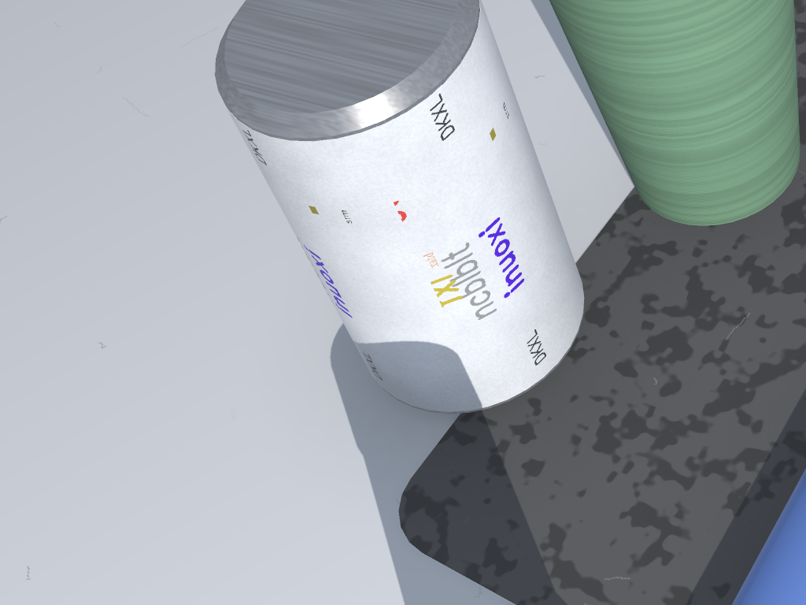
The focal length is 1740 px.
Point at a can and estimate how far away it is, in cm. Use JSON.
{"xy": [409, 190], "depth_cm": 41.0}
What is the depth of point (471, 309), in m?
0.446
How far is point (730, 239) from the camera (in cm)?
49.3
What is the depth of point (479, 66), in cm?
40.5
